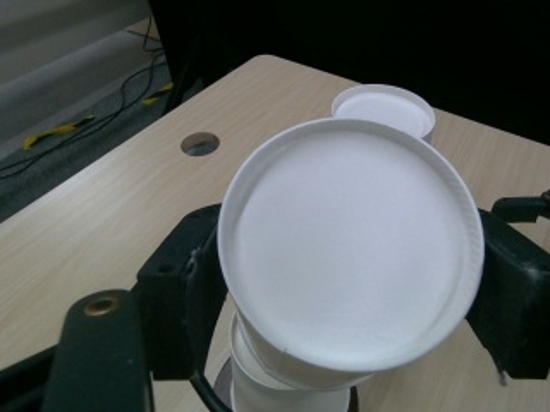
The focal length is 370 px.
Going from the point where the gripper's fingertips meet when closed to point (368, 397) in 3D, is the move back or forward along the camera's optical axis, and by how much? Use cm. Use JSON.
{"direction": "forward", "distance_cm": 16.8}

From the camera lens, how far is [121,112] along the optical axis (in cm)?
170.7

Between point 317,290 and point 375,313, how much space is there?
0.043 ft

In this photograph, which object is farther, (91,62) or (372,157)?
(91,62)

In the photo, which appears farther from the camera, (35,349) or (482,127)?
(482,127)

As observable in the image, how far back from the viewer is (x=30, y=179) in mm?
1424

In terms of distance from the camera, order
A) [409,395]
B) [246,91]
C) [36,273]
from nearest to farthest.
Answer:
[409,395], [36,273], [246,91]

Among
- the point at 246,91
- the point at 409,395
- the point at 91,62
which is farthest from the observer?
the point at 91,62

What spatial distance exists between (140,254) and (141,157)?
151 millimetres

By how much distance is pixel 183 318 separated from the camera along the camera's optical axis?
2.85 inches

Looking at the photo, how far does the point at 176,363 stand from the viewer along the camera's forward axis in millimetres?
75

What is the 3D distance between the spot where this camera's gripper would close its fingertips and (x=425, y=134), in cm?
9.5

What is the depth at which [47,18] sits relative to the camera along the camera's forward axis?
1393mm

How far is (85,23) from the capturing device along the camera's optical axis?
1.514 m

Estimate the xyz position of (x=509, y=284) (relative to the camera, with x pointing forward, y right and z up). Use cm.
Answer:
(7.0, 4.6, -1.5)

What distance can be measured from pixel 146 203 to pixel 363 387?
289 millimetres

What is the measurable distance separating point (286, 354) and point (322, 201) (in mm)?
34

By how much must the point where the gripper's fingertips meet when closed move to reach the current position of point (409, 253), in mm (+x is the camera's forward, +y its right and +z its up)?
(-33, 12, -3)

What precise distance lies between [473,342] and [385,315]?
0.285 metres

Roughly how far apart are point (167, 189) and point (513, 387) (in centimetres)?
38.2

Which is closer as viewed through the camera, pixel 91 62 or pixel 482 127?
pixel 482 127

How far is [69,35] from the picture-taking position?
1485 mm

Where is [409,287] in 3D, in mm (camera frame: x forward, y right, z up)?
(77, 29, -17)

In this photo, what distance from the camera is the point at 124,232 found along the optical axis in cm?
39.7

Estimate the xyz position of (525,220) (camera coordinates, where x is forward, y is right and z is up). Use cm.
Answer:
(28.5, 20.1, -1.2)

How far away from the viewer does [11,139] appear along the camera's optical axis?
154.1cm

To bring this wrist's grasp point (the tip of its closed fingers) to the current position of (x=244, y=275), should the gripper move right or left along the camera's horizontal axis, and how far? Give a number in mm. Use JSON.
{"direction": "left", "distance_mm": 24}
